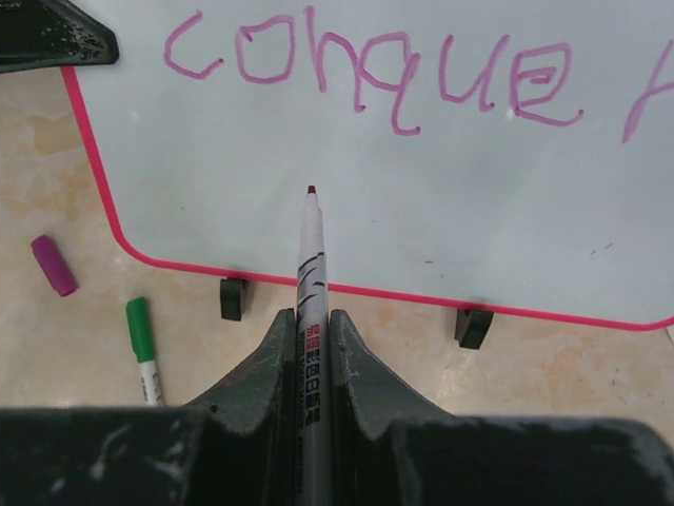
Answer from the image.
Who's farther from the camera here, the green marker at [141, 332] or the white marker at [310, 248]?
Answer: the green marker
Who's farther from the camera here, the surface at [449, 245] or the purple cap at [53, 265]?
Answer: the purple cap at [53, 265]
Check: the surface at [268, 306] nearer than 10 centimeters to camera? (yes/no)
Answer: no
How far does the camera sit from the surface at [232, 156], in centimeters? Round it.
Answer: 22 centimeters
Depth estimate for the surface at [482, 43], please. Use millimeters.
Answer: 174 millimeters
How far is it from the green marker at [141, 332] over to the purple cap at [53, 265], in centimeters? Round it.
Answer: 7 centimeters
